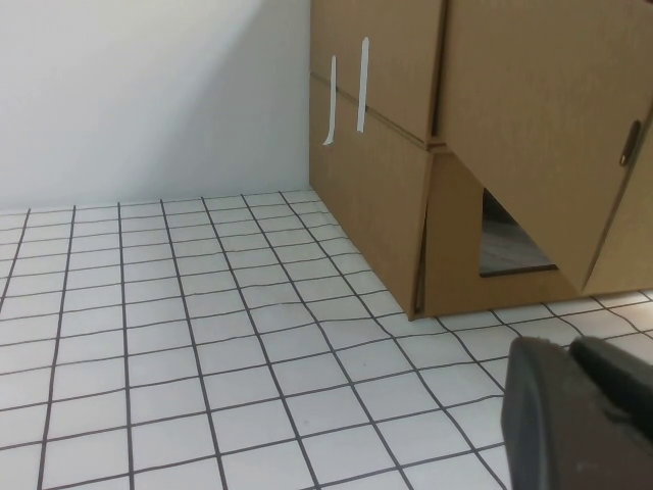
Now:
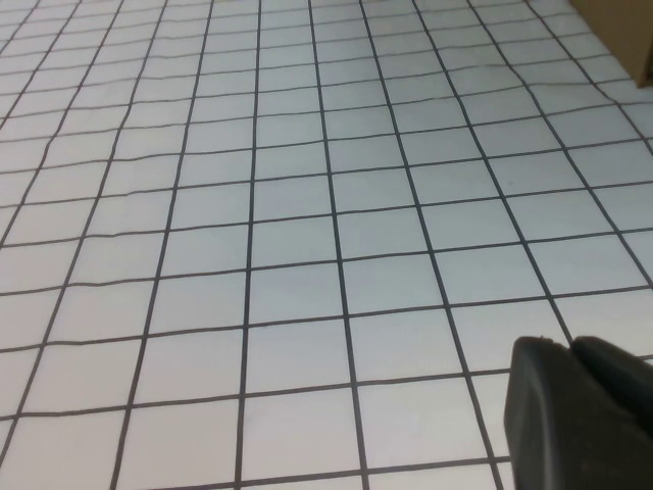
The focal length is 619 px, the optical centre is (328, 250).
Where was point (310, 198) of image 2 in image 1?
[107, 456]
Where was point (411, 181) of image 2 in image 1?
[212, 427]
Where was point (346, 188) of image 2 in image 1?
[145, 441]
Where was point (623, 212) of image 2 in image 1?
[402, 445]
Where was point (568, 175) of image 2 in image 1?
[355, 410]
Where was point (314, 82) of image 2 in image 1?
[120, 324]
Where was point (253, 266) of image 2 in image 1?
out of view
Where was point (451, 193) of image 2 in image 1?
[250, 438]
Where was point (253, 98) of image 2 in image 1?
[54, 345]
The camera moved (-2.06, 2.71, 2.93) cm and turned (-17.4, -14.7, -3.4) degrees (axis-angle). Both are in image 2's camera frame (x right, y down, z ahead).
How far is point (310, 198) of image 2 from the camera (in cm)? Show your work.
In image 1: (107, 456)
Lens distortion: small
Without the rotation = (107, 456) rotated by (17.4, 14.7, 3.4) degrees = (276, 247)
Parallax in y = 247 − 198 = 49 px
Pixels from centre = 247 − 250 = -3 px
Depth = (focal length × move down − pixels from centre × move ahead) / parallax = (619 × 2.71 − (-3) × 2.93) / 49 = (1677.49 − (-8.79)) / 49 = 1686.28 / 49 = 34.4 cm
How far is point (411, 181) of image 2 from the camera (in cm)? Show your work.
In image 1: (212, 427)
Lens distortion: small
Without the rotation = (212, 427) rotated by (17.4, 14.7, 3.4) degrees = (370, 230)
Parallax in y = 230 − 181 = 49 px
Pixels from centre = 230 − 250 = -20 px
Depth = (focal length × move down − pixels from centre × move ahead) / parallax = (619 × 2.71 − (-20) × 2.93) / 49 = (1677.49 − (-58.6)) / 49 = 1736.09 / 49 = 35.4 cm
